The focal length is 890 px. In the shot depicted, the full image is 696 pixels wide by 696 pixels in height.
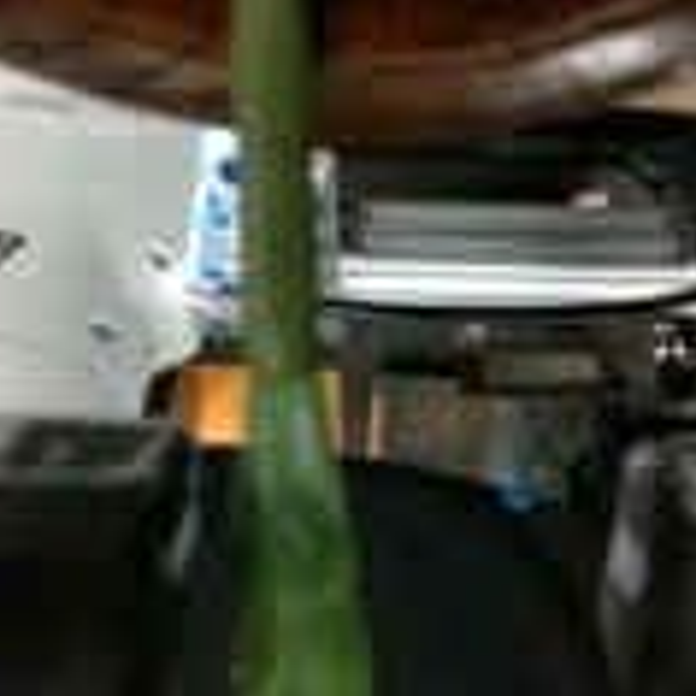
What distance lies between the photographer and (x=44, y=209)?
36.0 centimetres

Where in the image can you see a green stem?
[280,362]

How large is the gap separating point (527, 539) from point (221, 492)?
0.37 meters

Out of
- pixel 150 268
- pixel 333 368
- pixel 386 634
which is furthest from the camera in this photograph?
pixel 333 368

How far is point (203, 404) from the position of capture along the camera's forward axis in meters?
2.25

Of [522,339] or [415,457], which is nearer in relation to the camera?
[522,339]

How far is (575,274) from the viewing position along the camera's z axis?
563 mm

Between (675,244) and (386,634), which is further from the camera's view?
(386,634)

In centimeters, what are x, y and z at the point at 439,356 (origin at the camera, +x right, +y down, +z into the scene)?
(21.8, 2.1, 211.7)

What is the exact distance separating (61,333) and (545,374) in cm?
133.9

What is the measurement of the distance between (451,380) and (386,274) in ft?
5.20

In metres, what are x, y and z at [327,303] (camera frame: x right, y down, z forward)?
(-0.011, -0.024, 0.476)

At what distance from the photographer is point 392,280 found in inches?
22.98

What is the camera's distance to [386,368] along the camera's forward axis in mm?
2168

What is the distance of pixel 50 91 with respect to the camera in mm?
375

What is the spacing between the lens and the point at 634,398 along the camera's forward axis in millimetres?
2040

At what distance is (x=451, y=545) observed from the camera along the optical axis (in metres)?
1.05

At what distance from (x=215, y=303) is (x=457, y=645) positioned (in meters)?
0.68
